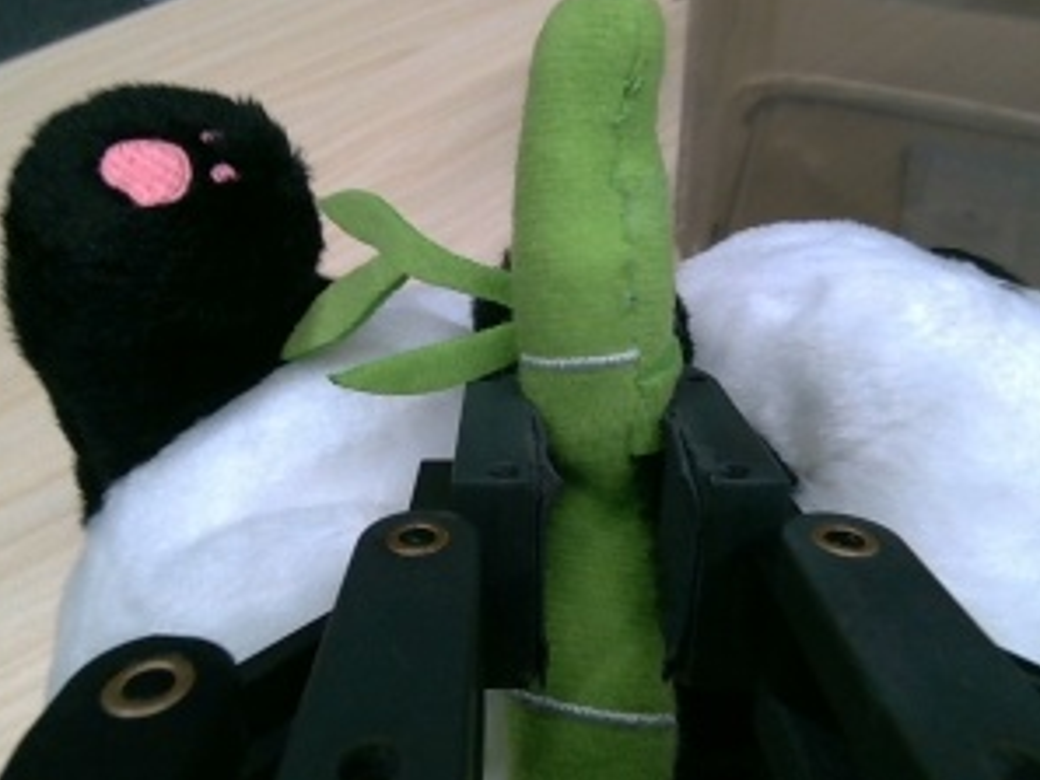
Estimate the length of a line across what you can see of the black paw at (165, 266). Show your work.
Physical size ≈ 4.6 cm
Endpoints: (99, 95), (220, 405)
Size in pixels = sqrt((220 - 99)^2 + (405 - 95)^2) = 333 px
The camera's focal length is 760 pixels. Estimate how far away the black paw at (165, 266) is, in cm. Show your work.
Distance from the camera = focal length * physical size / size in pixels = 760 * 4.6 / 333 = 10.5 cm
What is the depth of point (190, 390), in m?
0.11
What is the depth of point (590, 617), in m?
0.09
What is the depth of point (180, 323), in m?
0.10
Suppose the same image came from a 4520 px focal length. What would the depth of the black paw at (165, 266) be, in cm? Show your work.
Distance from the camera = focal length * physical size / size in pixels = 4520 * 4.6 / 333 = 62.4 cm
